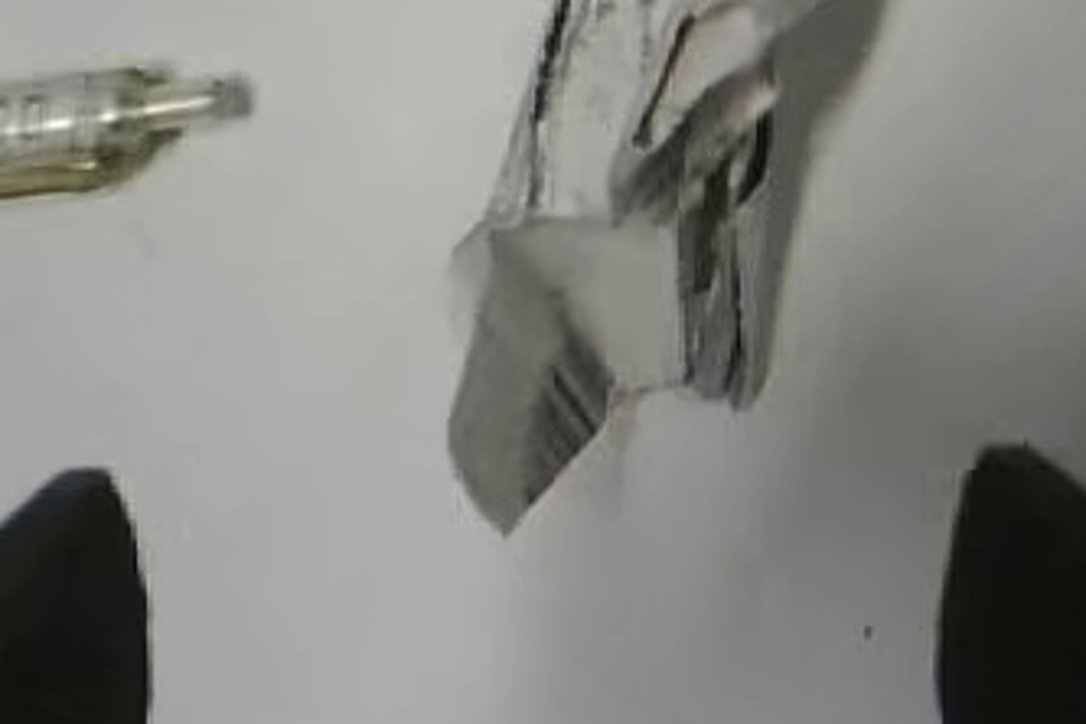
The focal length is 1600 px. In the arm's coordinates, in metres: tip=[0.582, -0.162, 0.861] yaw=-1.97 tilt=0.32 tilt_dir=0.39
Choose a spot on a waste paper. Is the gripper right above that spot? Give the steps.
Waste paper: at (653, 151)
Where the gripper would land: (677, 344)
Gap right in the picture ≈ -0.001 m
Gap up in the picture ≈ 0.026 m
Picture right, in the arm's axes = (cos(yaw), sin(yaw)) = (cos(-1.97), sin(-1.97)) = (-0.389, -0.921)
Picture up, in the arm's axes = (-sin(yaw), cos(yaw)) = (0.921, -0.389)
Move = gap right · picture right + gap up · picture up = -0.001 · (-0.389, -0.921) + 0.026 · (0.921, -0.389) = (0.024, -0.009) m
Goal = tip + move = (0.582, -0.162) + (0.024, -0.009) = (0.606, -0.171) m
Distance to move = √(0.024² + (-0.009)²) = 0.026 m
Lined up (within 0.02 m)? 0.026 ≥ 0.02, so no
